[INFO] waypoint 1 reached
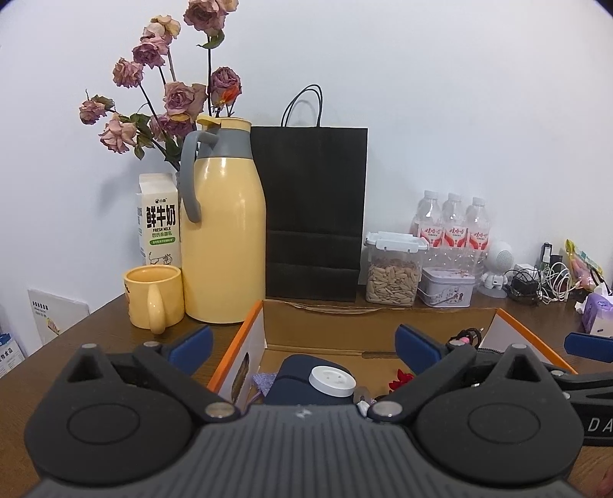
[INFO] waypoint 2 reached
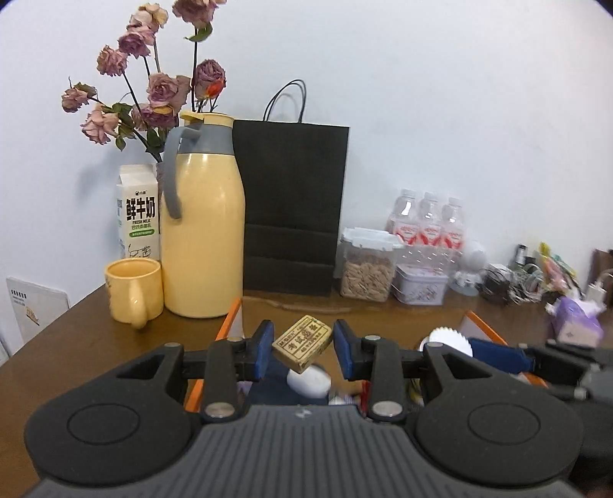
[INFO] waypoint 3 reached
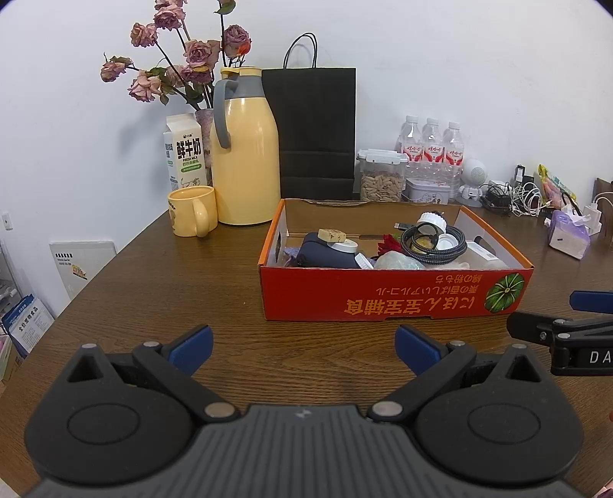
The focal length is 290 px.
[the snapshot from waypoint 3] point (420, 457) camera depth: 4.2 centimeters
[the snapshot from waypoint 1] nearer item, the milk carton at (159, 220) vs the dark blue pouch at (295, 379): the dark blue pouch
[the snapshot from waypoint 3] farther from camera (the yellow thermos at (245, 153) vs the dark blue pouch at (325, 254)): the yellow thermos
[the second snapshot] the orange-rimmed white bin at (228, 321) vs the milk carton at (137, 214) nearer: the orange-rimmed white bin
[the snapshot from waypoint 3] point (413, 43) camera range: 56.8 centimeters
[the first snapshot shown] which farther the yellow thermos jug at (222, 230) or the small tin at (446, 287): the small tin
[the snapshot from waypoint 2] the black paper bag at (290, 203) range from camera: 52.7 centimeters
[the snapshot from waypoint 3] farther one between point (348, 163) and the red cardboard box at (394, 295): point (348, 163)
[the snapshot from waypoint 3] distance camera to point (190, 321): 31.0 centimeters
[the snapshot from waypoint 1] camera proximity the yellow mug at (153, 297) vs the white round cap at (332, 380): the white round cap
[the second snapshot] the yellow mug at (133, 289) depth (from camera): 33.9 centimeters
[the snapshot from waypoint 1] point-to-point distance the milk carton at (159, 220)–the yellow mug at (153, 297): 19.2 centimeters
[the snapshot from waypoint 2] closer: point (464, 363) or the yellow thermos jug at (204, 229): point (464, 363)
